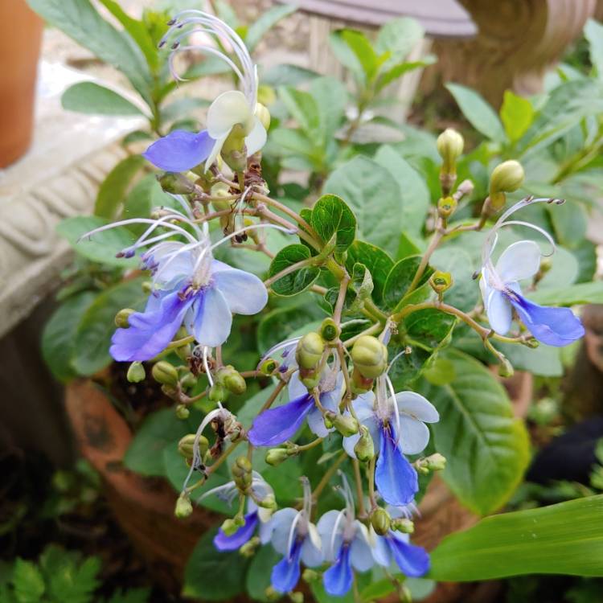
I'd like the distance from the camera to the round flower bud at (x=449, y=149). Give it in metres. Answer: 0.354 m from the camera.
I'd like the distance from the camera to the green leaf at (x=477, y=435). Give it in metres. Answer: 0.419 m from the camera.
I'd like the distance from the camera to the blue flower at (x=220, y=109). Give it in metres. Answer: 0.284 m from the camera.
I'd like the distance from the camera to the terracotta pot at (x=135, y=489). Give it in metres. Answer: 0.519 m from the camera.
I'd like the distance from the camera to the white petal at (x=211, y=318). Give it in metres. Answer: 0.287 m from the camera.
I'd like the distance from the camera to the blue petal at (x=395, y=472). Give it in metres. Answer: 0.298 m from the camera.
